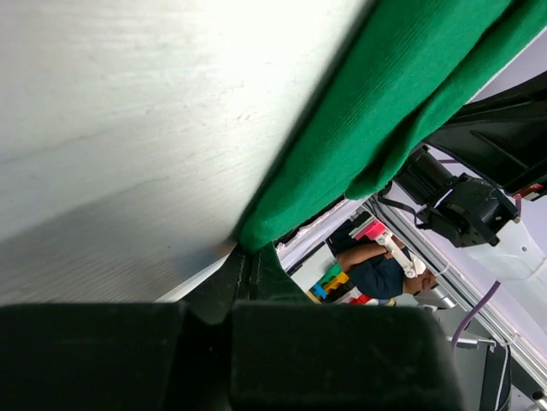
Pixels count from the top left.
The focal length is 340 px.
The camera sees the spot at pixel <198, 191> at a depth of 7.2 centimetres.
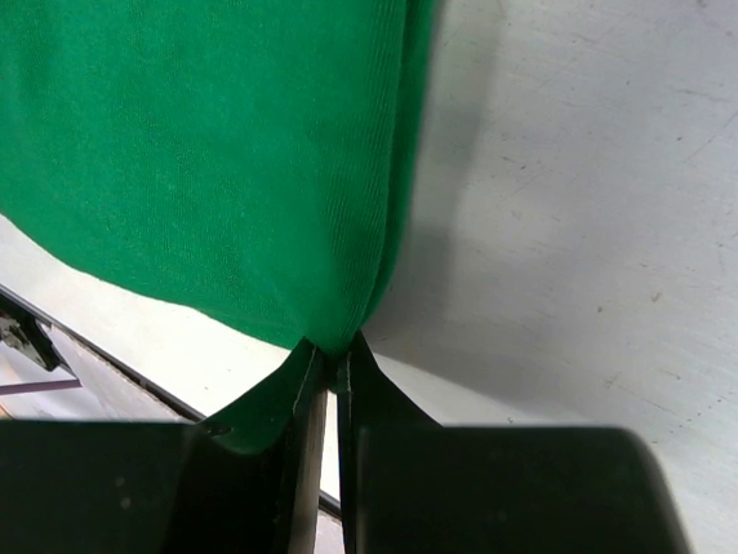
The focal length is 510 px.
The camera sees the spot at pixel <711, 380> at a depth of 9.7 centimetres.
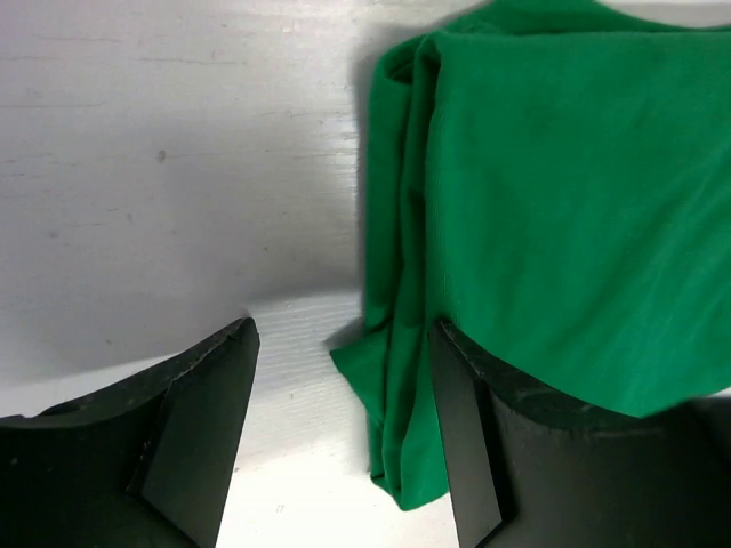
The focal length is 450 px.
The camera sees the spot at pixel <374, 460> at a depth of 22.0 centimetres.
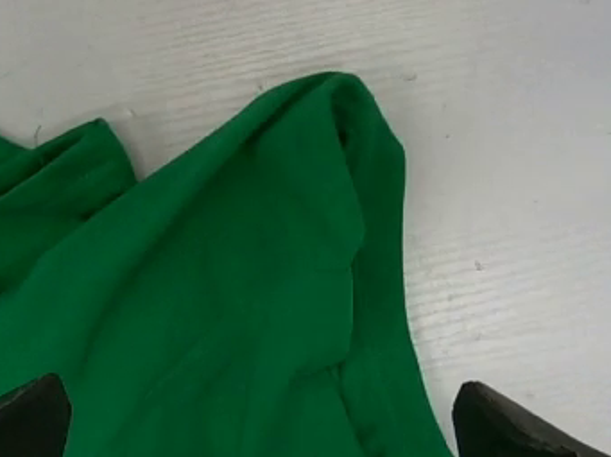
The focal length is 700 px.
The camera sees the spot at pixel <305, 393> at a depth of 29.4 centimetres.
